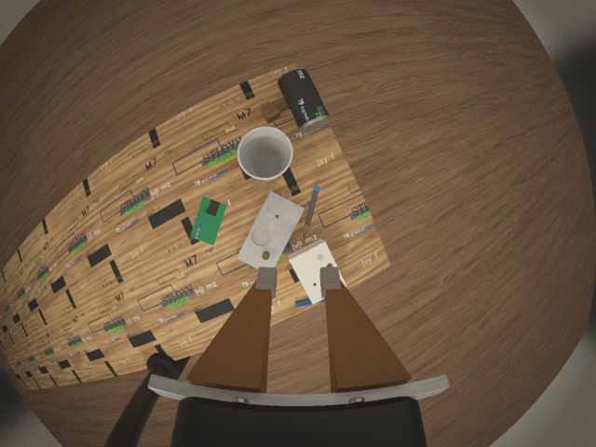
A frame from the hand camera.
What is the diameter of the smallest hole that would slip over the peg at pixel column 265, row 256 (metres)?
approx. 0.014 m

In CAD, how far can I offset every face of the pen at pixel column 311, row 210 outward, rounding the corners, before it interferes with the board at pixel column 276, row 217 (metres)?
approx. 0.007 m

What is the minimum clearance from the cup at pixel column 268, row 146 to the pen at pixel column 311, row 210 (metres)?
approx. 0.069 m

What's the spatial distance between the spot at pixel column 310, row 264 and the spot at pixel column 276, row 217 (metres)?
approx. 0.114 m

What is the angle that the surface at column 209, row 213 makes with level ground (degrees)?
approx. 0°

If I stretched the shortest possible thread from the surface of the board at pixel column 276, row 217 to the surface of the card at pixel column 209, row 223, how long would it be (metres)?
approx. 0.053 m

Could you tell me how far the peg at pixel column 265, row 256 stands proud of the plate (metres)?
approx. 0.017 m

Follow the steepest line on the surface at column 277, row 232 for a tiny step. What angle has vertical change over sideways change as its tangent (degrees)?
approx. 0°

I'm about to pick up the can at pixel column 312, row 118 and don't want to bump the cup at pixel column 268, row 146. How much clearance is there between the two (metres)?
approx. 0.052 m

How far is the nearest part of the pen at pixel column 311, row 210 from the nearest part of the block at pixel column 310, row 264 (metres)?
approx. 0.017 m

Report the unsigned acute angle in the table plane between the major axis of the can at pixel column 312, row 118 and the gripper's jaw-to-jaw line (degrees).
approx. 67°

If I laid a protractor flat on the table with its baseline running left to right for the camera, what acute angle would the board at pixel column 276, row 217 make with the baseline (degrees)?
approx. 62°

